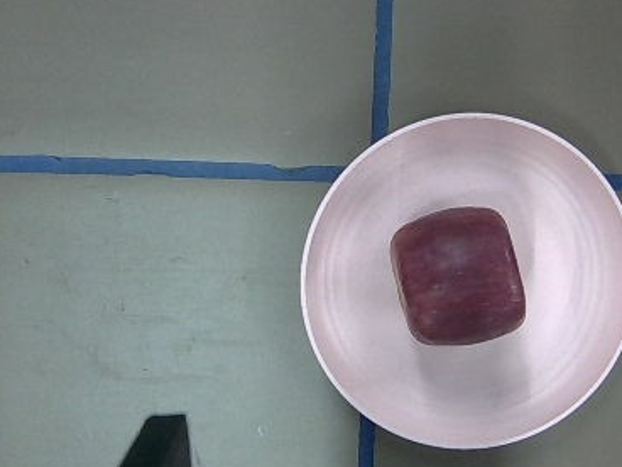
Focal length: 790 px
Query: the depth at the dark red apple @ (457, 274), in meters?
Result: About 0.392 m from the camera.
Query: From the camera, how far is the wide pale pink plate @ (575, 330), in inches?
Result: That's 18.3 in.
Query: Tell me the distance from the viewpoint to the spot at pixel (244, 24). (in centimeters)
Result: It's about 46.0 cm away.
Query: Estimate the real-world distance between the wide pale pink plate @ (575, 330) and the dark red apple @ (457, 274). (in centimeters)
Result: About 11.9 cm apart.
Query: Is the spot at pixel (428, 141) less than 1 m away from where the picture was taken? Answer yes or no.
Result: yes
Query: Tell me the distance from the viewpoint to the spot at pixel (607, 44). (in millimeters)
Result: It's 454 mm away.
